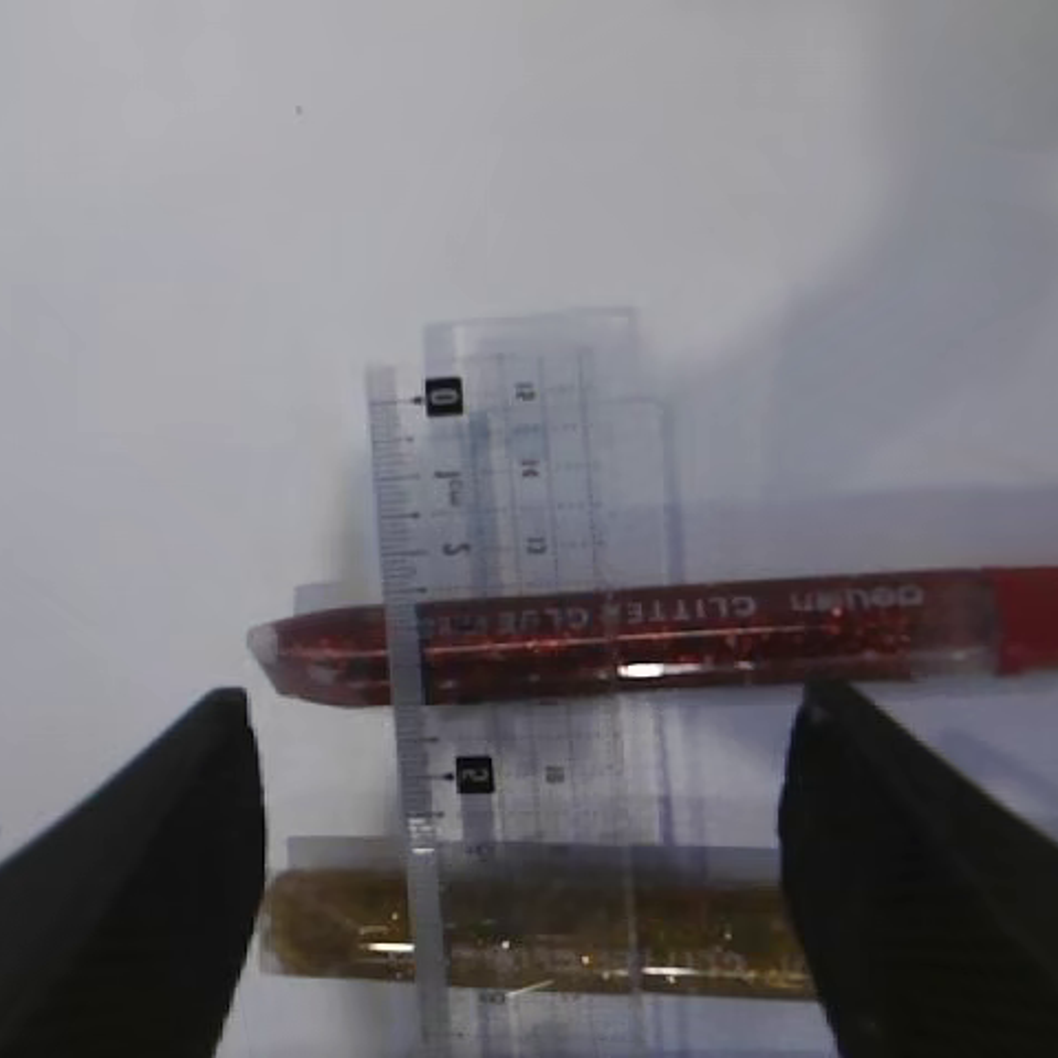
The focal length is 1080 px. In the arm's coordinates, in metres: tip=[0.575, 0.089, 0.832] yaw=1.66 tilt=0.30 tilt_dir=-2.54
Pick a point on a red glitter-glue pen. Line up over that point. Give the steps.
Red glitter-glue pen: at (743, 629)
Spot straight below the gripper: (539, 649)
Error right in the picture ≈ 0.027 m
Error up in the picture ≈ 0.004 m
Picture right, in the arm's axes = (cos(yaw), sin(yaw)) = (cos(1.66), sin(1.66)) = (-0.089, 0.996)
Picture up, in the arm's axes = (-sin(yaw), cos(yaw)) = (-0.996, -0.089)
Move = error right × picture right + error up × picture up = 0.027 × (-0.089, 0.996) + 0.004 × (-0.996, -0.089) = (-0.006, 0.027) m
Target = tip + move = (0.575, 0.089) + (-0.006, 0.027) = (0.569, 0.116) m
Length of the move = √((-0.006)² + 0.027²) = 0.028 m
Lined up already (within 0.02 m)? 0.028 ≥ 0.02, so no
